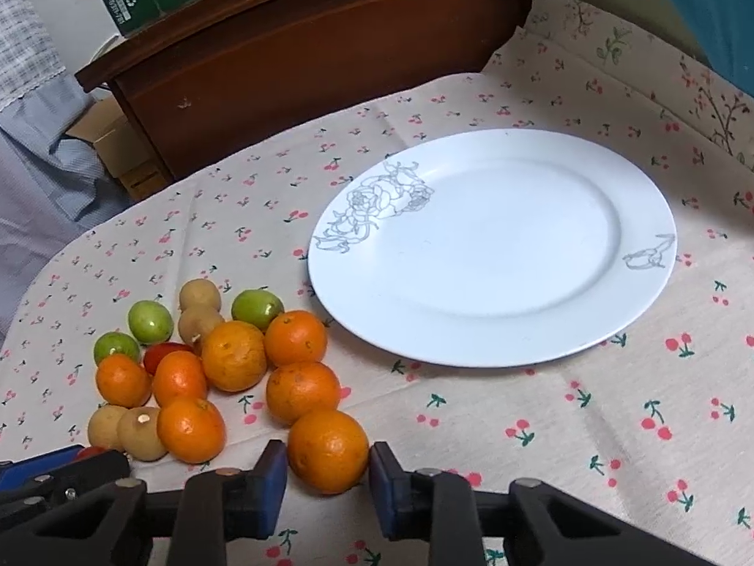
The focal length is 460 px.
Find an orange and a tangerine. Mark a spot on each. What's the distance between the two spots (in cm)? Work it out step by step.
Orange: at (326, 442), depth ≈ 14.6 cm
Tangerine: at (122, 381), depth ≈ 23.0 cm
Difference in the image plane ≈ 11.1 cm
Depth difference = 23.0 - 14.6 = 8.4 cm
Straight-line distance = √(difference in the image plane² + depth difference²) = √(11.1² + 8.4²) = 13.9 cm
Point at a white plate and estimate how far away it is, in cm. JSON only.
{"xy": [492, 246], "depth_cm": 22.6}
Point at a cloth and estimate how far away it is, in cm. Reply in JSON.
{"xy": [686, 426], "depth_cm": 13.1}
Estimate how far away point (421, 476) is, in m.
0.10
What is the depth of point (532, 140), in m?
0.26
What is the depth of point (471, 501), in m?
0.08
